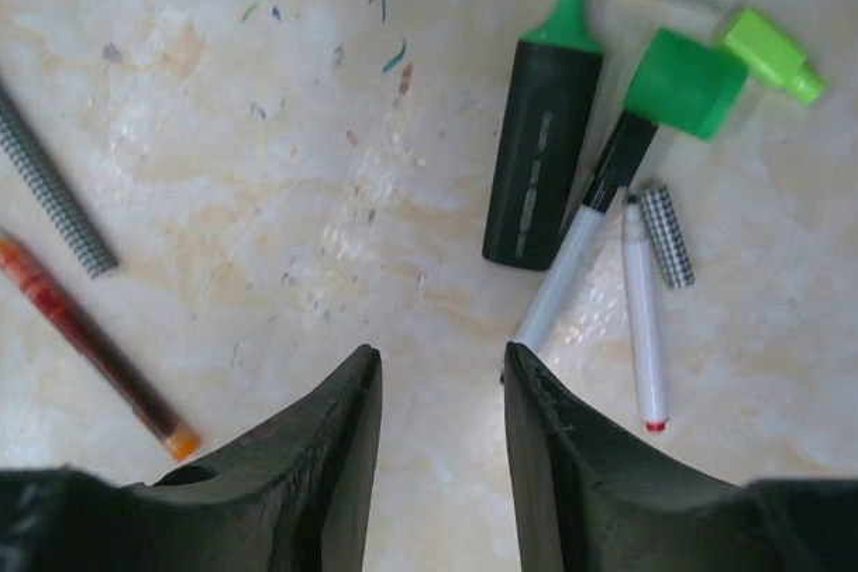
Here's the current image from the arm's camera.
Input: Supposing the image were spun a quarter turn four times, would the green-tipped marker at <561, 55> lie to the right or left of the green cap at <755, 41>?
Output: left
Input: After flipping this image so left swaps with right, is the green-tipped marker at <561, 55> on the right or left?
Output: left
